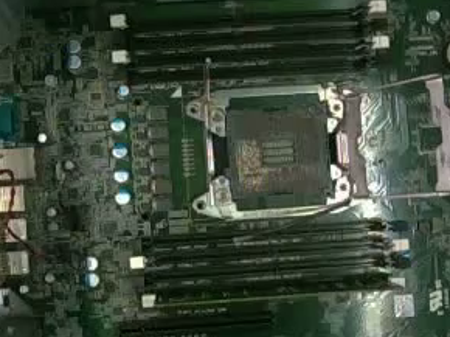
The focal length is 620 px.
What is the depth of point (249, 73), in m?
0.360
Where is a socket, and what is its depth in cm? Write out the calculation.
Position in the image: (276, 157)
Edge pixels: (274, 96), (281, 206)
Apparent size = √((281 − 274)² + (206 − 96)²) = 110 px
Real size ≈ 6.4 cm
Distance from the camera = focal length × real size / apparent size = 620 × 6.4 / 110 = 36.1 cm
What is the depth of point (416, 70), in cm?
36.4
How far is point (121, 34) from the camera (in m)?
0.346
